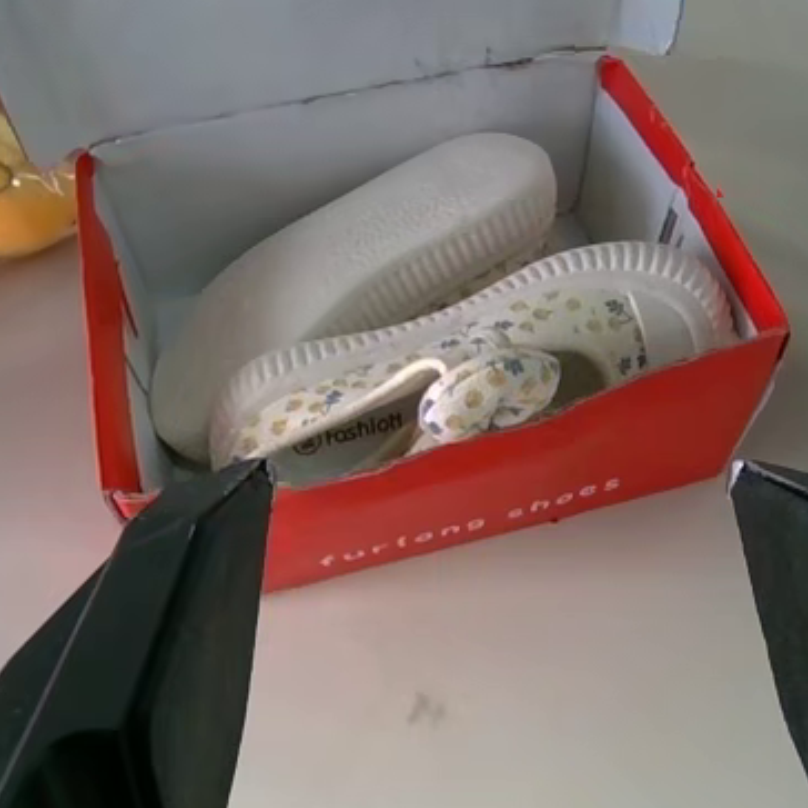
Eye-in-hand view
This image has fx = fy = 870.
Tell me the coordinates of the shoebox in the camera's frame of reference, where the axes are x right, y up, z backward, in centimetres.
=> -6.0, 11.9, -27.0
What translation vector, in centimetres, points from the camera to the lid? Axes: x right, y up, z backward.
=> -9.3, 12.4, -25.0
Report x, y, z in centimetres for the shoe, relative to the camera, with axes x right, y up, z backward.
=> 4.2, 3.6, -24.1
